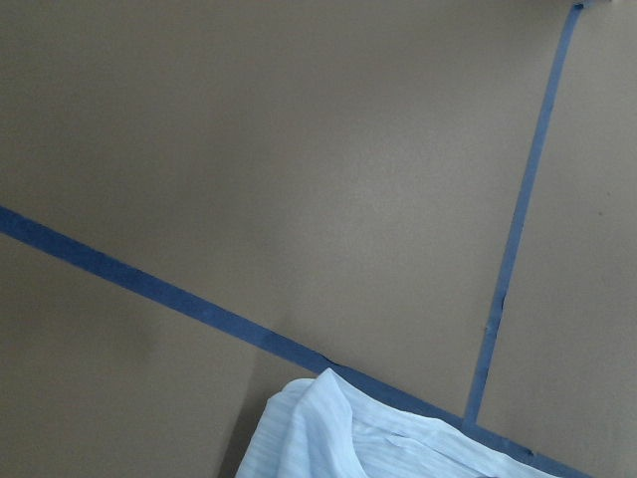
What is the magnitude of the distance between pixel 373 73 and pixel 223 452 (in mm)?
226

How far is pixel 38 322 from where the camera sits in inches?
7.61

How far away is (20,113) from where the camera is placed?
204 mm

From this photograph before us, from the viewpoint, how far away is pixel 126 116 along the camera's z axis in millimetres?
221

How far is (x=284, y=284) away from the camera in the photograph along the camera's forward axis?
23.9 cm

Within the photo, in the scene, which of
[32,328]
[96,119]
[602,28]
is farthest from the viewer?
[602,28]

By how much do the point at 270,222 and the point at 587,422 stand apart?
0.251 meters

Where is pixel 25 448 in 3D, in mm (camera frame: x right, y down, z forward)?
(-118, 83, 185)

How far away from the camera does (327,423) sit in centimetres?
21.2

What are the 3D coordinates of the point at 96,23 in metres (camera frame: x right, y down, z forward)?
(-0.108, -0.105, 0.223)

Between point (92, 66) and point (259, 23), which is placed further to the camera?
point (259, 23)

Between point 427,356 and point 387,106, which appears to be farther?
point 387,106

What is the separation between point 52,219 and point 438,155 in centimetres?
21.7

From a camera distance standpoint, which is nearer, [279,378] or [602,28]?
[279,378]

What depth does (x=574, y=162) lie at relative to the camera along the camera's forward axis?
34.4 cm

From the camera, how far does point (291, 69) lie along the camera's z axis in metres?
0.262

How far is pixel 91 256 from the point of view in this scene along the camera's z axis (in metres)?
0.205

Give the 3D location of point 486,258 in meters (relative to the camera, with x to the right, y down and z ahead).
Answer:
(0.106, 0.011, 0.295)

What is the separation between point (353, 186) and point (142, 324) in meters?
0.133

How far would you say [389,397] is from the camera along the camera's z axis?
0.817ft

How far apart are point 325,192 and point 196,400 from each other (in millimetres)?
125

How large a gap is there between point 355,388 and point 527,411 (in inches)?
5.05

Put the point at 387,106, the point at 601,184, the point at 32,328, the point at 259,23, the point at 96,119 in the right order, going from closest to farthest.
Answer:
1. the point at 32,328
2. the point at 96,119
3. the point at 259,23
4. the point at 387,106
5. the point at 601,184
